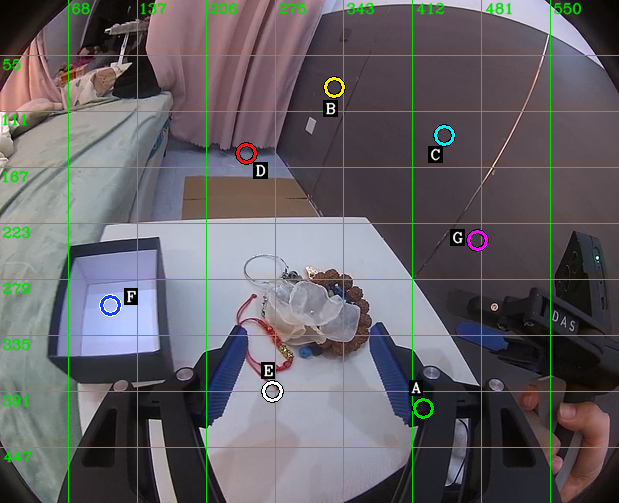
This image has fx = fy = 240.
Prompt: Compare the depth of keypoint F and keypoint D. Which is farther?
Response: Keypoint D is further.

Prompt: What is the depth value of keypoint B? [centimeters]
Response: The depth is 97.7cm.

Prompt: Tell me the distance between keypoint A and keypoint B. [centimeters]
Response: 133.7cm or so.

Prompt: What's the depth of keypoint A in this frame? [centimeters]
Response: About 5.9cm from the camera.

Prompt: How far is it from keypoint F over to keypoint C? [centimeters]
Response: Just about 84.1cm.

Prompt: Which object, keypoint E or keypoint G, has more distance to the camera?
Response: Keypoint G is further away.

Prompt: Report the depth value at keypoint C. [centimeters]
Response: Roughly 55.6cm.

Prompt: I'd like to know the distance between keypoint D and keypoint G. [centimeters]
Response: It's about 155.7cm.

